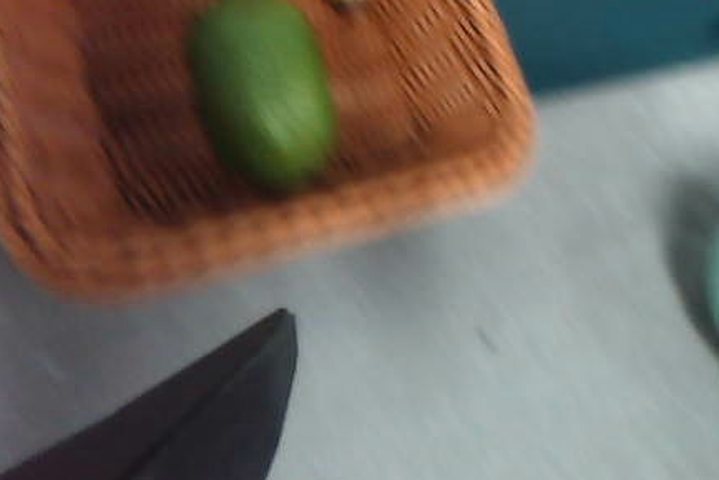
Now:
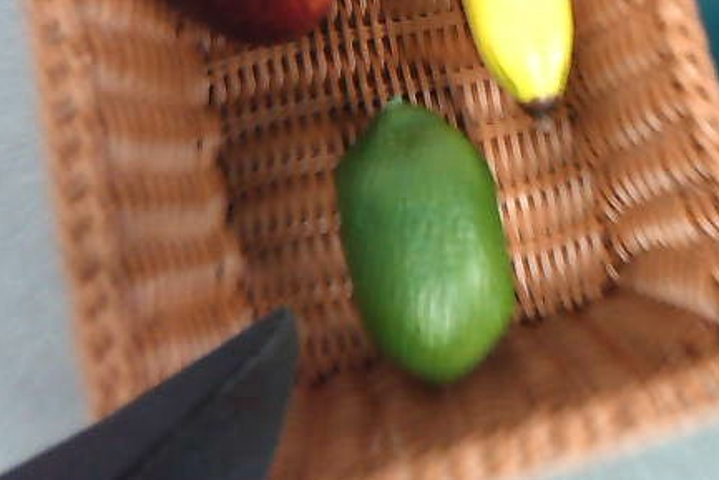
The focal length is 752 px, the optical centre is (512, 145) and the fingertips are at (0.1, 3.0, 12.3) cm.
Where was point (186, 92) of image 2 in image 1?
out of view
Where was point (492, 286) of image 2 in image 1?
[319, 110]
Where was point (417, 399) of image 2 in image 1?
[264, 199]
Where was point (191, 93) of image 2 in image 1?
out of view
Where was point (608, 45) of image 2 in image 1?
out of view
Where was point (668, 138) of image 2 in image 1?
[449, 19]
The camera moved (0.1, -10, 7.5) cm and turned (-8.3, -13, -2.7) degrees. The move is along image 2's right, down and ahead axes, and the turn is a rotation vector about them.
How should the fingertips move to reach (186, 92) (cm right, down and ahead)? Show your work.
Match in image 1: out of view, so can't triangulate
Depth ≈ 25.5 cm
Right of the camera = (x - centre x) * depth / focal length = (186 - 512) * 25.5 / 752 = -11.1 cm
Down from the camera = (y - centre y) * depth / focal length = (92 - 145) * 25.5 / 752 = -1.8 cm
From the fingertips = (right, down, depth) - fingertips = (-11.1, -1.8, 25.5) - (0.1, 3.0, 12.3) = (-11.2, -4.8, 13.2) cm
Between the fingers? no
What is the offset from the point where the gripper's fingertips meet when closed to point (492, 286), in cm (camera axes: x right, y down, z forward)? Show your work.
Match in image 1: (319, 110)
Lens distortion: small
Without the rotation = (319, 110) rotated by (8.3, 13, 2.7) degrees = (496, -3)
Shift in y = -3 - 286 = -289 px
Pixels from centre = -3 - 145 = -148 px
Depth = (focal length * move down - pixels from centre * move ahead) / shift = (752 * (-10) - (-148) * 7.5) / (-289) = (-7520 - (-1110)) / (-289) = -6410 / (-289) = 22.2 cm
Right of the camera = (x - centre x) * depth / focal length = (492 - 512) * 22.2 / 752 = -0.6 cm
Down from the camera = (y - centre y) * depth / focal length = (286 - 145) * 22.2 / 752 = 4.2 cm
From the fingertips = (right, down, depth) - fingertips = (-0.6, 4.2, 22.2) - (0.1, 3.0, 12.3) = (-0.7, 1.2, 9.9) cm
Between the fingers? no
